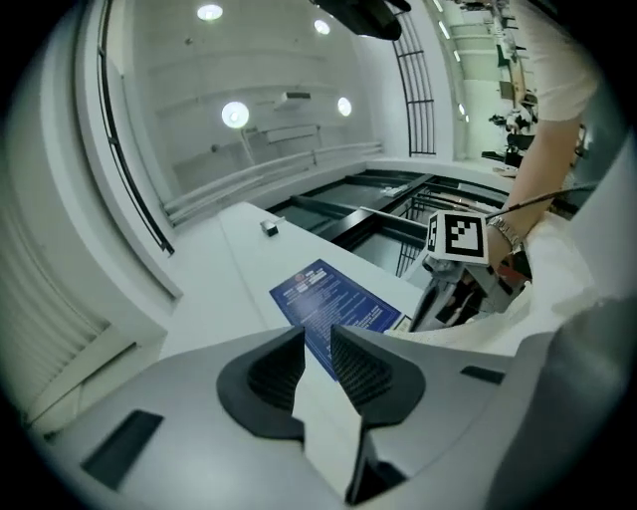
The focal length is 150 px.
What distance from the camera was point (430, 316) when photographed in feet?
0.55

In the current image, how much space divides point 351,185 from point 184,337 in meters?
3.88

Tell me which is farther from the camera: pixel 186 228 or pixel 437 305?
pixel 186 228

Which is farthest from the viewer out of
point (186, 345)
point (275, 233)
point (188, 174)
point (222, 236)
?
point (188, 174)

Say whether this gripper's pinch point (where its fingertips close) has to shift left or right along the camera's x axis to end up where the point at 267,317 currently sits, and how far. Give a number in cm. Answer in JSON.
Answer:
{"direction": "left", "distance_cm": 20.0}

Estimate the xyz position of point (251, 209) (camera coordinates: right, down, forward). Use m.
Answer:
(-0.858, -0.559, 1.879)

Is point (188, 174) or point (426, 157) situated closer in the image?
point (188, 174)

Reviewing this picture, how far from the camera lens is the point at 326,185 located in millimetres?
3470

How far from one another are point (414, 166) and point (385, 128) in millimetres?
2015

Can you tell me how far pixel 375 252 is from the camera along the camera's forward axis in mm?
1364

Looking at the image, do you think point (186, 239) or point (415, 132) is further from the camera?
point (415, 132)

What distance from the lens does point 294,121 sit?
306.7cm

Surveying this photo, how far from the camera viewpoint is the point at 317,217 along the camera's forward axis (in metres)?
2.33

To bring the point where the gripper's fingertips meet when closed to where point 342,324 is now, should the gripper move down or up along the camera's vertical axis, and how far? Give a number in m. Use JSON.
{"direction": "down", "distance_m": 0.190}

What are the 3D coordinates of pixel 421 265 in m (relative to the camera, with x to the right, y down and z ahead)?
(0.830, 0.109, 1.045)

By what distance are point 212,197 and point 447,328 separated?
3113 mm

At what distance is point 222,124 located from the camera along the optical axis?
7.864ft

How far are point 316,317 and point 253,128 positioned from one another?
3958 mm

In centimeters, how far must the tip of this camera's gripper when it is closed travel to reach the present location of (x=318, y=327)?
42.2

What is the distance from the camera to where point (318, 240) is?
92.3 cm

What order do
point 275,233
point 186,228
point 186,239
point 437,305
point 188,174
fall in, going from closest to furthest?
point 437,305 < point 275,233 < point 186,239 < point 186,228 < point 188,174

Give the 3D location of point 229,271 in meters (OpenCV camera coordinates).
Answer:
(-0.538, 0.123, 0.861)

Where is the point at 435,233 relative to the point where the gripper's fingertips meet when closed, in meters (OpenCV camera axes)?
(0.151, -0.078, 0.060)

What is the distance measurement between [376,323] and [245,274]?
701 mm

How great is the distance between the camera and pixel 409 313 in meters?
0.44

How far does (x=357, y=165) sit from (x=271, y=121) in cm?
251.7

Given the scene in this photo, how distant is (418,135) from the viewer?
3249mm
